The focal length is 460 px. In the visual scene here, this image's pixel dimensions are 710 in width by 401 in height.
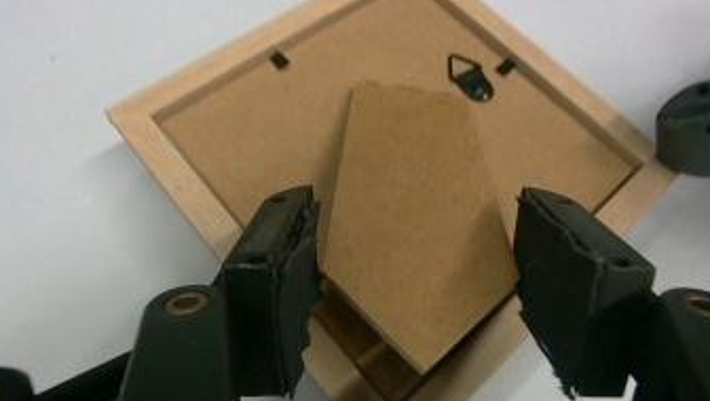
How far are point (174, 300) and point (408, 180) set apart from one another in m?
0.054

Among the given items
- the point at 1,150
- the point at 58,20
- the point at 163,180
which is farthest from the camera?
the point at 58,20

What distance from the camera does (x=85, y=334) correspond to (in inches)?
5.34

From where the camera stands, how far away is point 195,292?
0.227ft

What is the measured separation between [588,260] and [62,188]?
158mm

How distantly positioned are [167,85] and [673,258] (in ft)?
0.572

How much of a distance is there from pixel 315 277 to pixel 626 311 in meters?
0.052

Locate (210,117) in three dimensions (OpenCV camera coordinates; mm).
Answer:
(-42, -24, 136)

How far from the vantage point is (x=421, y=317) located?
0.080m

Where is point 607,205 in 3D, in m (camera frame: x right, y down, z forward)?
(0.071, 0.002, 0.126)

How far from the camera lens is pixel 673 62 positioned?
0.192 m

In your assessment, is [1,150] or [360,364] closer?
[360,364]

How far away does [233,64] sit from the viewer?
0.140 m

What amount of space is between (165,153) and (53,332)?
64mm

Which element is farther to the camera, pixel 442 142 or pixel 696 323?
pixel 442 142

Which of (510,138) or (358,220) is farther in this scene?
(510,138)

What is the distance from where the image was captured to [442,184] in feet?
0.330

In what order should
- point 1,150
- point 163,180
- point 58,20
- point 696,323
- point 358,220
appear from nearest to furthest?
point 696,323, point 358,220, point 163,180, point 1,150, point 58,20

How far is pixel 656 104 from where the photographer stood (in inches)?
7.17

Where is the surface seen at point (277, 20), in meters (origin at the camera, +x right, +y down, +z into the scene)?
(-0.025, -0.058, 0.149)

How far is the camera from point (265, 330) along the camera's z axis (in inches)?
2.78

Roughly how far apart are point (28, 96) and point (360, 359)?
153mm

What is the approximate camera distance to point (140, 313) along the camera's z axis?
139 mm
